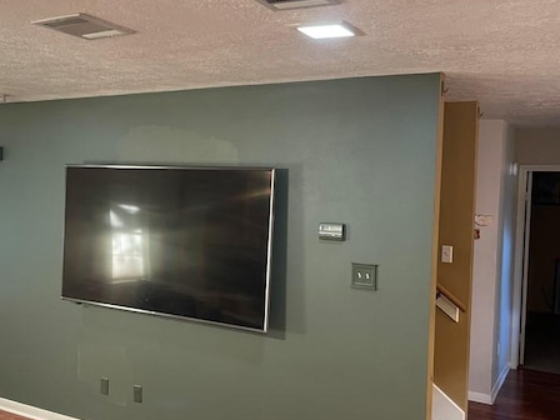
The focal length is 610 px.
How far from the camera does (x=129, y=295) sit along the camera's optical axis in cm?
393

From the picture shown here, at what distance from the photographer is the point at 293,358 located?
350cm

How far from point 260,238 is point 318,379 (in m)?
0.86

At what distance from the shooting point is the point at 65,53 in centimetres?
281

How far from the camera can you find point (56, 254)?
435 cm

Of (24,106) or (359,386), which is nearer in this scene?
(359,386)

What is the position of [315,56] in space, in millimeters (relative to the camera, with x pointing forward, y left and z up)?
(2795, -161, 697)

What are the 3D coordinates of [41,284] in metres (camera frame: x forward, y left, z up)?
(4.42, 1.77, -0.55)

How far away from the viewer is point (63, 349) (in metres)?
4.34

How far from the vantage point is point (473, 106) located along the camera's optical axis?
13.4 ft

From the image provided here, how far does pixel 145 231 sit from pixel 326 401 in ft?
5.01

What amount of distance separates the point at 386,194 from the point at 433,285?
53 cm

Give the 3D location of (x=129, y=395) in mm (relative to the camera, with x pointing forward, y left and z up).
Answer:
(4079, 1029, -1267)

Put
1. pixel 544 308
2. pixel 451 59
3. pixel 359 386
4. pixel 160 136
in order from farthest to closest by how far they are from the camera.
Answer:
pixel 544 308, pixel 160 136, pixel 359 386, pixel 451 59

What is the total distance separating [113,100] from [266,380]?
6.94ft

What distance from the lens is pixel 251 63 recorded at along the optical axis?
9.67 feet

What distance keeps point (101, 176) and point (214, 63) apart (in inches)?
57.7

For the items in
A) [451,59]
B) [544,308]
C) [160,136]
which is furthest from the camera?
[544,308]

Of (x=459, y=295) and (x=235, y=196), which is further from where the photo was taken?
(x=459, y=295)

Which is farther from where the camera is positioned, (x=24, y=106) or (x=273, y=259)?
(x=24, y=106)

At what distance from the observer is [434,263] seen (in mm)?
3159

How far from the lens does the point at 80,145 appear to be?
14.0 ft

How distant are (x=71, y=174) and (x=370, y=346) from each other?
234cm
